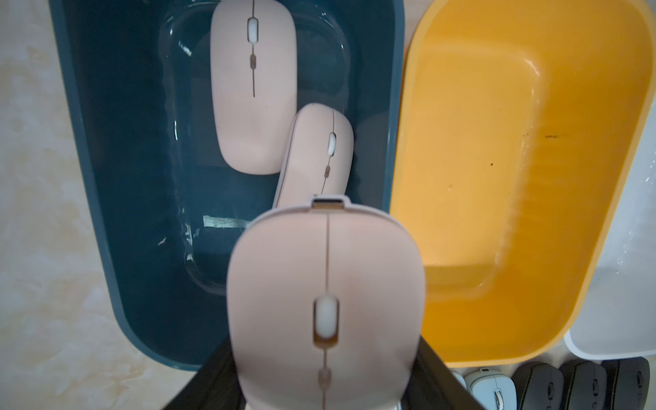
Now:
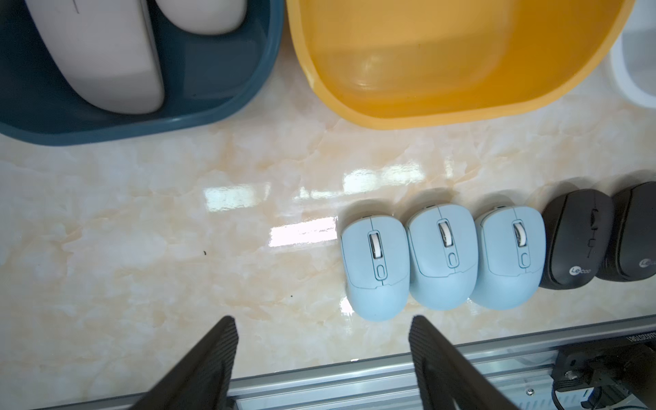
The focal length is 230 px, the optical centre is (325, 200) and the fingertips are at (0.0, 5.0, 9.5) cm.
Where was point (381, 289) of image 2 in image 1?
out of view
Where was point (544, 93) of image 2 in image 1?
[525, 353]
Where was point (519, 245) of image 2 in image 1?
[498, 409]
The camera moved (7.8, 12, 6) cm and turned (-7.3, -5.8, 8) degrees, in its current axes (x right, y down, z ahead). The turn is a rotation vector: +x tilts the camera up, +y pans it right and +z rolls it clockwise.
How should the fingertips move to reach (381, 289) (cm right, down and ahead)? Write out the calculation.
In image 1: out of view, so can't triangulate
Estimated depth ≈ 19.8 cm
Right of the camera ≈ 4.8 cm
Down from the camera ≈ 7.2 cm
From the fingertips = (right, down, depth) − fingertips = (4.8, 7.2, 19.8) − (0.0, 5.0, 9.5) = (4.8, 2.2, 10.3) cm
Between the fingers? no
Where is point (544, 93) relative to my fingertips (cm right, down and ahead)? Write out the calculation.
In image 1: (525, 353)
Lens distortion: small, but non-square pixels can throw off triangulation
Estimated depth ≈ 12.0 cm
Right of the camera ≈ 11.5 cm
Down from the camera ≈ -5.3 cm
From the fingertips = (right, down, depth) − fingertips = (11.5, -5.3, 12.0) − (0.0, 5.0, 9.5) = (11.5, -10.3, 2.5) cm
Between the fingers? no
